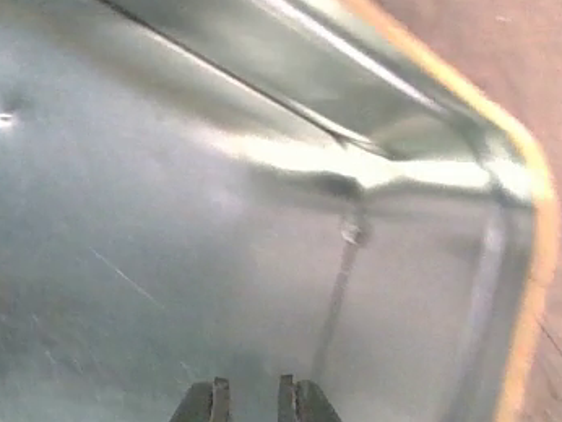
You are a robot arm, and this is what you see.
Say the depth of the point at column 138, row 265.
~5.2 inches.
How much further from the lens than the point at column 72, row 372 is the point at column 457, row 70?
~2.9 inches.
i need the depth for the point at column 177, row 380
~5.5 inches.
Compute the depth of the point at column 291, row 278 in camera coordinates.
~6.3 inches.
